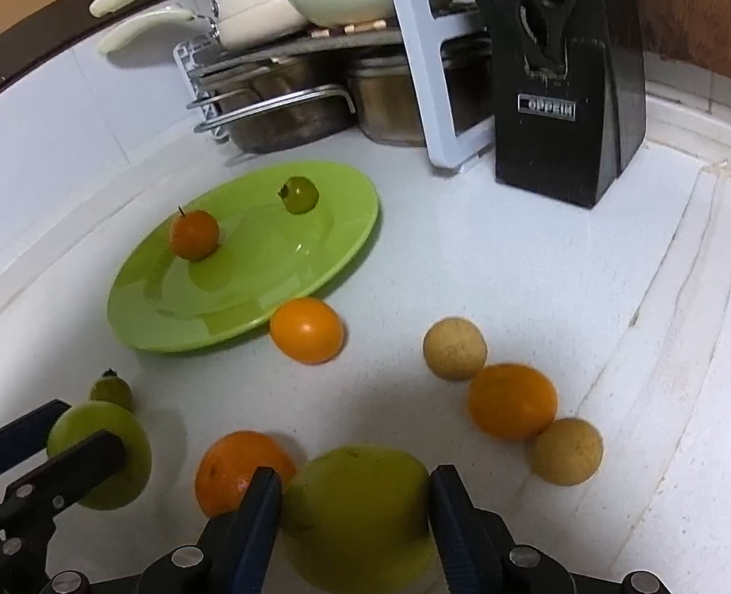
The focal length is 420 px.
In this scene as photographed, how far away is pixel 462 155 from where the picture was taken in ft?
1.061

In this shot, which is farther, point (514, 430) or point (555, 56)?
point (555, 56)

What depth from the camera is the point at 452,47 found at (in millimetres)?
316

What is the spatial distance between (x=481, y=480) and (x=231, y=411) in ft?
0.427

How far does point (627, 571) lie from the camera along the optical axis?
0.355 feet

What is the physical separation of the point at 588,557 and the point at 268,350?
0.625ft

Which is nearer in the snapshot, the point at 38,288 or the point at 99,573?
the point at 99,573

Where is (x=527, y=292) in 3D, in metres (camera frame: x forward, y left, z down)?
(0.222, -0.089, -0.004)

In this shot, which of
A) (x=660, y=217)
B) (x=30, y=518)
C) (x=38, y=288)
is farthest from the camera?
(x=38, y=288)

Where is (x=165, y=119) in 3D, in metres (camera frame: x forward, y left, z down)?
(0.524, 0.279, -0.265)

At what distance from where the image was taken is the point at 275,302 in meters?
0.235

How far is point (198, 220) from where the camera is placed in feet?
1.011

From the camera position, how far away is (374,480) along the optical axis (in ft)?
0.338

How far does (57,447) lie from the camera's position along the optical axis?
0.132 metres

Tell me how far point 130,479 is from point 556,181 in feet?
1.012

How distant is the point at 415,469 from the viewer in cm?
11.0

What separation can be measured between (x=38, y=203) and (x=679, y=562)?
0.685m

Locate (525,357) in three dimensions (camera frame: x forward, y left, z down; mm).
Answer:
(191, -77, 27)

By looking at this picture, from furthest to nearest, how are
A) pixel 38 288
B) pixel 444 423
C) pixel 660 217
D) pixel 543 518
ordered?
pixel 38 288, pixel 660 217, pixel 444 423, pixel 543 518

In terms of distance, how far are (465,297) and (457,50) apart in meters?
0.234

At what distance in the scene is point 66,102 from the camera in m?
0.413

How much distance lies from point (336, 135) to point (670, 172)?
35.5cm

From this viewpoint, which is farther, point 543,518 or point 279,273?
point 279,273
